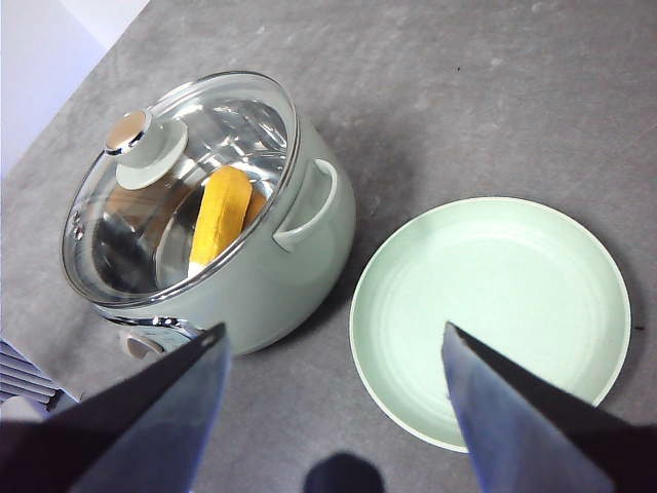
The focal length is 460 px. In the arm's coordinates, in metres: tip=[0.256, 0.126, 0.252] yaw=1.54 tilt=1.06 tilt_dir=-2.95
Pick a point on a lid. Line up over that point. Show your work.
Lid: at (155, 205)
Where the gripper would land: (463, 486)
Offset right in the image ≈ -0.259 m
Offset up in the image ≈ 0.261 m
Image right, in the arm's axes = (cos(yaw), sin(yaw)) = (cos(1.54), sin(1.54)) = (0.031, 1.000)
Image up, in the arm's axes = (-sin(yaw), cos(yaw)) = (-1.000, 0.031)
Move = offset right · image right + offset up · image up = -0.259 · (0.031, 1.000) + 0.261 · (-1.000, 0.031) = (-0.269, -0.251) m
Target = tip + move = (0.256, 0.126) + (-0.269, -0.251) = (-0.013, -0.125) m
Distance to move = √((-0.269)² + (-0.251)²) = 0.368 m
Lined up to begin with (within 0.02 m)? 0.368 ≥ 0.02, so no
